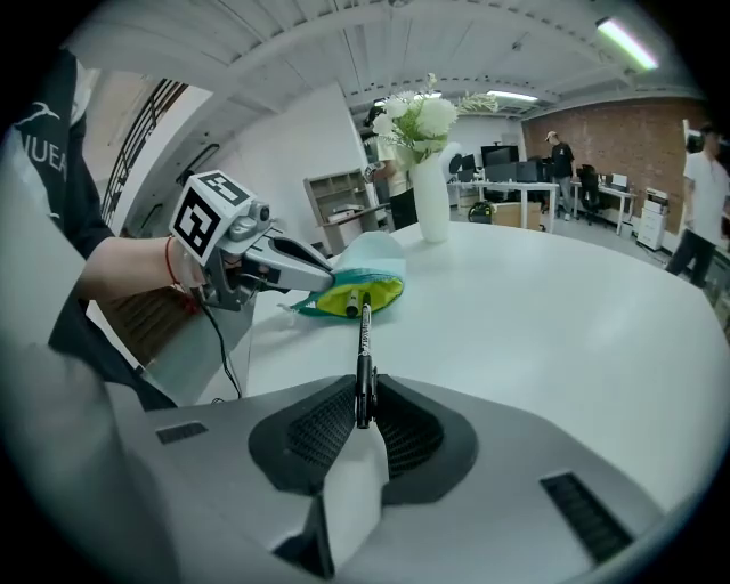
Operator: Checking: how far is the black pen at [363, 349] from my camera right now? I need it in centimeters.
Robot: approximately 12.6 centimeters
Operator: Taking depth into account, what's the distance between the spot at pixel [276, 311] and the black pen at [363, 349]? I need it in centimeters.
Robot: approximately 23.9 centimeters
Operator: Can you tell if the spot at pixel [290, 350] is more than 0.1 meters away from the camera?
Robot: yes
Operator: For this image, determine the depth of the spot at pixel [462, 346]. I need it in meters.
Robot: approximately 0.144 meters
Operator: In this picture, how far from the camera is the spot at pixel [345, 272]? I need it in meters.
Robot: approximately 0.207 meters
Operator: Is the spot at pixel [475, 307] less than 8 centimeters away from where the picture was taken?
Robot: no
